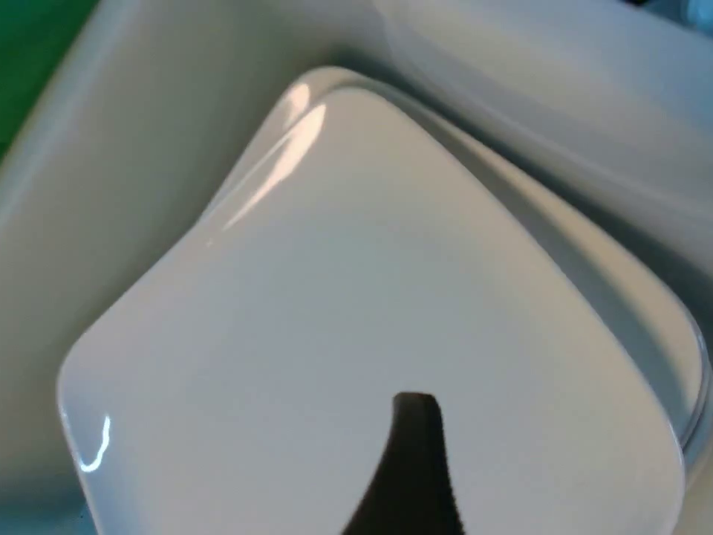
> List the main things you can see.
Stacked white plates, a pale container, a dark gripper finger
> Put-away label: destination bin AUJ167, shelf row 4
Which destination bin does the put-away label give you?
Bin AUJ167
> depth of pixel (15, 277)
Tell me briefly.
That's 12 in.
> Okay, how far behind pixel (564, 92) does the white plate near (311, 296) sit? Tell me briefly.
About 4 in.
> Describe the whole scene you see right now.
Glossy white, square-shaped plates with rounded corners are stacked slightly askew inside a pale, smooth-sided container. A dark gripper finger reaches in from the bottom edge, and there are patches of green at the top left and blue at the bottom left and top right.
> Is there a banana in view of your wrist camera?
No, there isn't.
